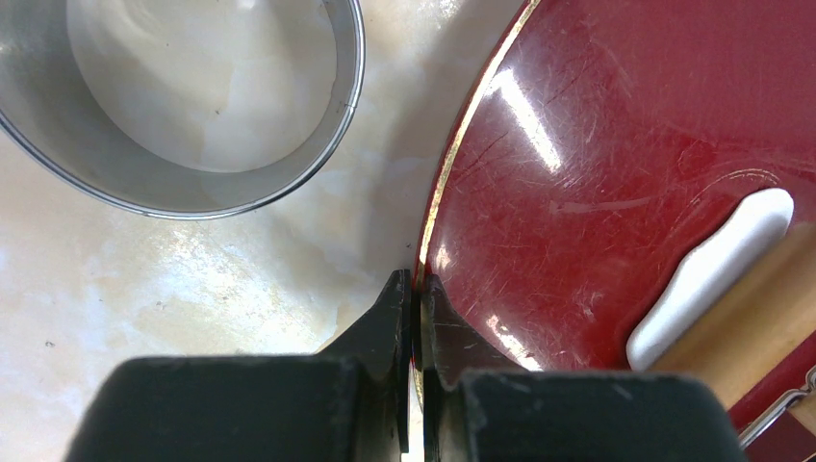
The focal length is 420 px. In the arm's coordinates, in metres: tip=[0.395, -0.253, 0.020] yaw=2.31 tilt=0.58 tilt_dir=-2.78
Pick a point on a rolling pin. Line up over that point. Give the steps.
Rolling pin: pixel (746, 334)
Going straight down, the gripper lands at: (414, 284)
Error right in the picture ≈ 0.135 m
Error up in the picture ≈ -0.028 m
Picture right, in the arm's axes = (cos(yaw), sin(yaw)) = (cos(2.31), sin(2.31)) = (-0.674, 0.739)
Picture up, in the arm's axes = (-sin(yaw), cos(yaw)) = (-0.739, -0.674)
Move = error right · picture right + error up · picture up = 0.135 · (-0.674, 0.739) + (-0.028) · (-0.739, -0.674) = (-0.070, 0.119) m
New position = tip + move = (0.395, -0.253) + (-0.070, 0.119) = (0.325, -0.134) m
Distance to move = √((-0.070)² + 0.119²) = 0.138 m
Lined up before the move (within 0.02 m)? 0.138 ≥ 0.02, so no
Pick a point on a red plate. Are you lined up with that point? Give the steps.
Red plate: pixel (638, 117)
Going straight down, the gripper lands at: (414, 284)
Error right in the picture ≈ 0.082 m
Error up in the picture ≈ 0.057 m
Picture right, in the arm's axes = (cos(yaw), sin(yaw)) = (cos(2.31), sin(2.31)) = (-0.674, 0.739)
Picture up, in the arm's axes = (-sin(yaw), cos(yaw)) = (-0.739, -0.674)
Move = error right · picture right + error up · picture up = 0.082 · (-0.674, 0.739) + 0.057 · (-0.739, -0.674) = (-0.097, 0.022) m
New position = tip + move = (0.395, -0.253) + (-0.097, 0.022) = (0.298, -0.231) m
Distance to move = √((-0.097)² + 0.022²) = 0.099 m
Lined up (within 0.02 m)? 0.099 ≥ 0.02, so no
